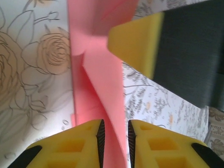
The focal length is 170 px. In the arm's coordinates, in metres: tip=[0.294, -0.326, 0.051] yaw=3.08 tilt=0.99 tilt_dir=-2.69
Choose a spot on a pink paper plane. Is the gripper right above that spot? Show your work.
Pink paper plane: at (96, 74)
Spot straight below the gripper: (75, 114)
Error right in the picture ~ 0.021 m
Error up in the picture ~ 0.026 m
Picture right, in the arm's axes = (cos(yaw), sin(yaw)) = (cos(3.08), sin(3.08)) = (-0.998, 0.062)
Picture up, in the arm's axes = (-sin(yaw), cos(yaw)) = (-0.062, -0.998)
Move = error right * picture right + error up * picture up = 0.021 * (-0.998, 0.062) + 0.026 * (-0.062, -0.998) = (-0.023, -0.025) m
Target = tip + move = (0.294, -0.326) + (-0.023, -0.025) = (0.271, -0.351) m
Length of the move = sqrt((-0.023)**2 + (-0.025)**2) = 0.034 m
Lined up (within 0.02 m)? 0.034 >= 0.02, so no
